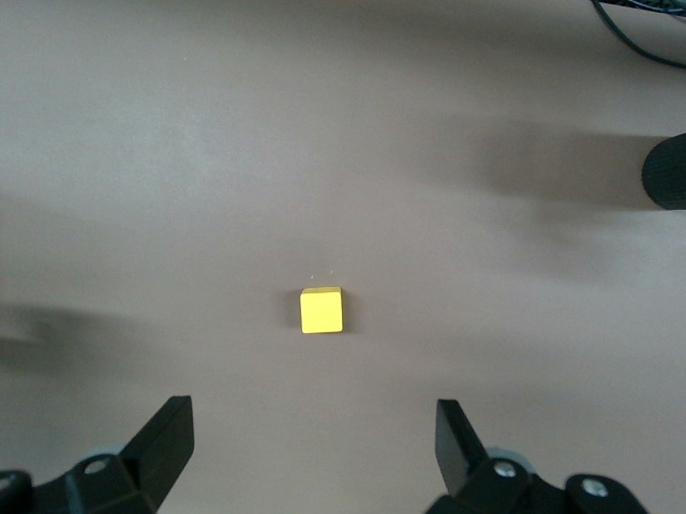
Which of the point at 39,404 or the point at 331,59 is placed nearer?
the point at 331,59

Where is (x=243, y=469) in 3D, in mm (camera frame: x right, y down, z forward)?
(-142, 295, 576)

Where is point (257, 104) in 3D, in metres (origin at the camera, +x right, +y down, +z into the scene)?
(-0.115, -0.202, 0.540)

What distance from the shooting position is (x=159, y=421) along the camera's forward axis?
0.425 feet

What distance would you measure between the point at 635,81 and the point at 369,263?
16.48 inches

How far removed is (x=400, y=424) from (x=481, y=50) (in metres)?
0.509

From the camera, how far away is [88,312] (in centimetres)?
56.3

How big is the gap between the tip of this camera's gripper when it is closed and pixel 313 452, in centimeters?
46.1

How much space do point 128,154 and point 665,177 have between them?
677 mm

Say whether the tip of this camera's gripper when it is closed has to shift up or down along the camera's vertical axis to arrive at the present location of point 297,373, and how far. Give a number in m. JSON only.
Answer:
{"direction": "down", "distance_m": 0.097}

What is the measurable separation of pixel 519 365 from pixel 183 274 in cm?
47.1

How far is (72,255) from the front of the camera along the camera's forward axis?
0.557 metres

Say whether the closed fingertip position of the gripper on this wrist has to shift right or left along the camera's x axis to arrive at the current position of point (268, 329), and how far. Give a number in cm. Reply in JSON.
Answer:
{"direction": "left", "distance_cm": 9.4}

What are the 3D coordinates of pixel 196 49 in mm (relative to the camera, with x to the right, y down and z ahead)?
(-194, -273, 536)

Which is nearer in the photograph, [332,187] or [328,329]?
[328,329]

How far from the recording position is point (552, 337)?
55.8 centimetres

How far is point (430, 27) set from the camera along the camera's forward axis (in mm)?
531

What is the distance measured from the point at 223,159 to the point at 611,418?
0.634 m

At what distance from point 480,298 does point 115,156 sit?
0.523 m

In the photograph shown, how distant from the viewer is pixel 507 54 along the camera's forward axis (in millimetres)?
533

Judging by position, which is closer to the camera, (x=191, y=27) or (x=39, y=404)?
(x=191, y=27)

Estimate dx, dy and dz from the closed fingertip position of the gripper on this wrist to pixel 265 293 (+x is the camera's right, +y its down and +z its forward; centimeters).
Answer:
(-9.7, -1.2, 39.5)

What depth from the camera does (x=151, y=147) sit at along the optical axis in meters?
0.546

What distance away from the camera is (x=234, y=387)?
1.863 ft

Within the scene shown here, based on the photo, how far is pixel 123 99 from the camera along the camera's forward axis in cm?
54.2
